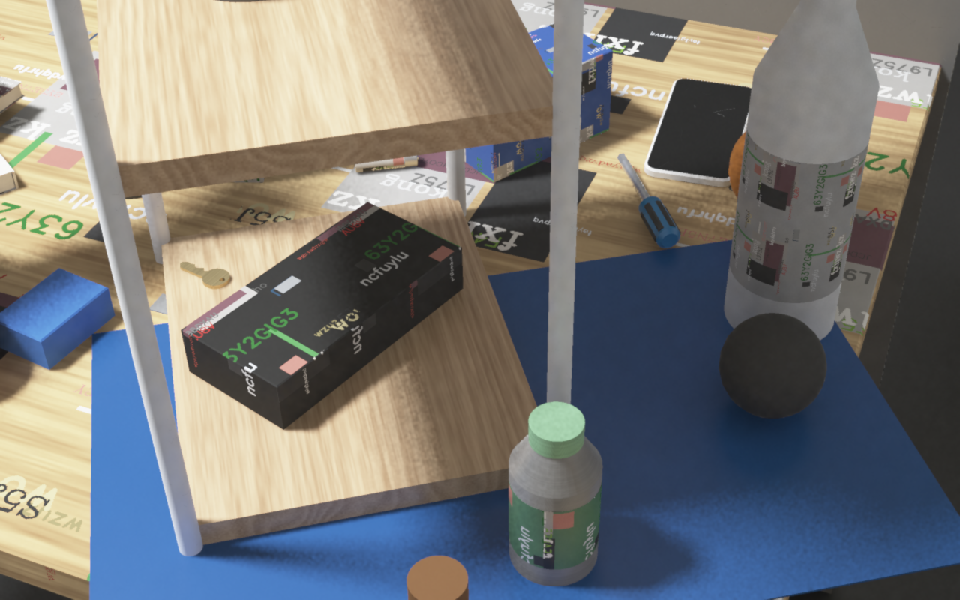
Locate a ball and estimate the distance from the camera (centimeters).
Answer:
[772,365], 83.5 centimeters

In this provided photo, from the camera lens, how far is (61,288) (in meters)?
0.952

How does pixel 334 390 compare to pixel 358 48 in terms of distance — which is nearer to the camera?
pixel 358 48

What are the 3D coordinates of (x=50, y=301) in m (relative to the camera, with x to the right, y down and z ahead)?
(-0.295, 0.001, 0.941)

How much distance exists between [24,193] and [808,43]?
0.627 m

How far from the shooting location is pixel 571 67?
2.131ft

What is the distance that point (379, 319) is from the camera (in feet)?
2.913

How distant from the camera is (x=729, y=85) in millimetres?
1180

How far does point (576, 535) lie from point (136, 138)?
1.035 ft

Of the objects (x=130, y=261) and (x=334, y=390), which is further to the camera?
(x=334, y=390)

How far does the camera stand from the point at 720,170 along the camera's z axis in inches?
42.58

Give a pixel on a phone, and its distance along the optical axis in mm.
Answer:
[698, 132], 1124 mm

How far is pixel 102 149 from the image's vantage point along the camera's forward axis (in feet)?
2.034

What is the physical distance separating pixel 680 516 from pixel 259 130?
0.347 m

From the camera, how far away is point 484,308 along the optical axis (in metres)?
0.940

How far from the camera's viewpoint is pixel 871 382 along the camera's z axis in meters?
0.903

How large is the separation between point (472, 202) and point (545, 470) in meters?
0.380

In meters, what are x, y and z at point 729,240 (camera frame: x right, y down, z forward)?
(0.186, -0.045, 1.023)
